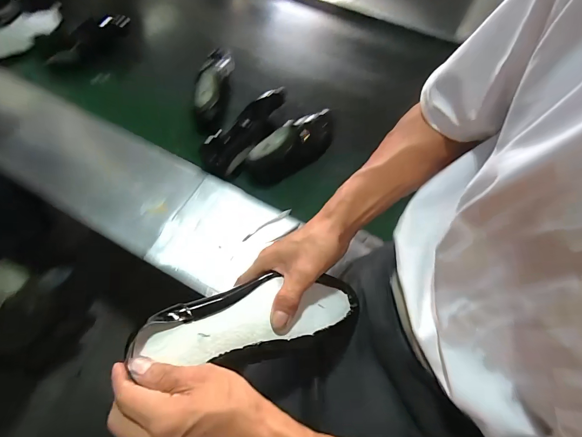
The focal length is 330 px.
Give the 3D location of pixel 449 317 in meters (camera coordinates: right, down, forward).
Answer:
(0.149, 0.094, 0.321)

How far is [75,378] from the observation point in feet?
4.106

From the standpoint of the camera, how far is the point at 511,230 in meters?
0.261

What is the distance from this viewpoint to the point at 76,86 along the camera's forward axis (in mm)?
985

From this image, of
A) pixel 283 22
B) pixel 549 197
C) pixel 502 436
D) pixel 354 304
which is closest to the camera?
pixel 549 197

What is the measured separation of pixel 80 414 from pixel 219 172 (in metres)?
1.189

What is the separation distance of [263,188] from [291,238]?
1.302 feet

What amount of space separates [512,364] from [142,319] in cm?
130.5

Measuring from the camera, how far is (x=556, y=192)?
22.4 cm

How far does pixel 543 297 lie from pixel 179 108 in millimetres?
1099

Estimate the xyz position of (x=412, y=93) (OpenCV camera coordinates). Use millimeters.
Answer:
(327, -340, 911)

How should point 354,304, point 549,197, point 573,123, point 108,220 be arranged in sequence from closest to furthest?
point 573,123 → point 549,197 → point 354,304 → point 108,220

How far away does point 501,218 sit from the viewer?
263 millimetres

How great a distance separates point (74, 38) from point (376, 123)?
856mm

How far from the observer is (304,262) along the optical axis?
0.354m

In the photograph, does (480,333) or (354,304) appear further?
(354,304)

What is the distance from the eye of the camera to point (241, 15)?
1.014 m

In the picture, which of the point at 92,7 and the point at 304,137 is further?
the point at 92,7

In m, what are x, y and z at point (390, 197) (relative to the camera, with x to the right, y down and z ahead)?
(0.118, -0.025, 0.399)

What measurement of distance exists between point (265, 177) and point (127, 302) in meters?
0.875

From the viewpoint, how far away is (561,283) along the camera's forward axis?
24.1cm

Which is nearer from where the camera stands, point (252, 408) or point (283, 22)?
point (252, 408)

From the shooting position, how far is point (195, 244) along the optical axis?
0.653m
